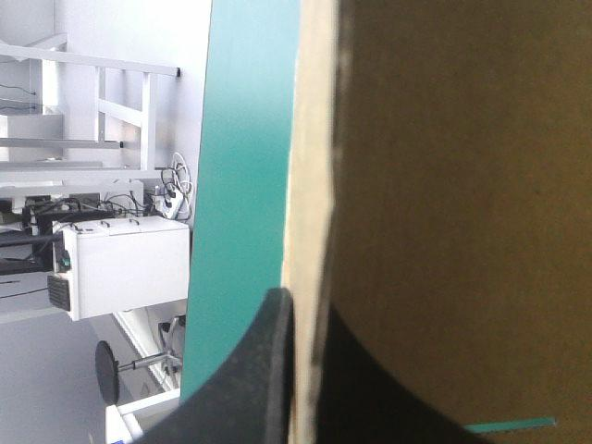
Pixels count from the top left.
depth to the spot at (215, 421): 0.06 m
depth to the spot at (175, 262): 2.47 m
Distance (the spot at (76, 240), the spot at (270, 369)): 2.35 m
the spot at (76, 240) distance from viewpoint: 2.19 m
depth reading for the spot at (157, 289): 2.45 m
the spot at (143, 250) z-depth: 2.37 m
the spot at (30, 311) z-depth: 2.81 m
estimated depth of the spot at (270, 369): 0.08 m
